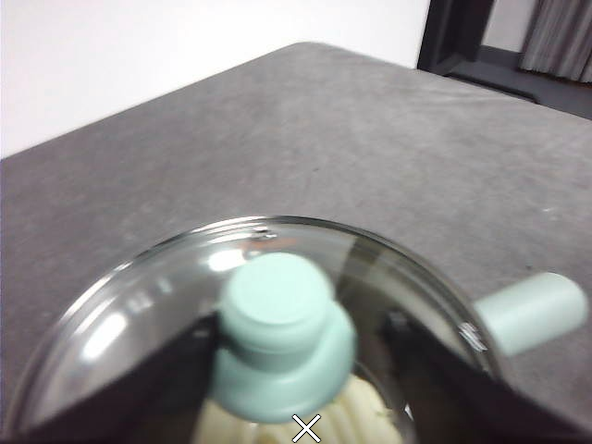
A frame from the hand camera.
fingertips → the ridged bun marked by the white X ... 0.047 m
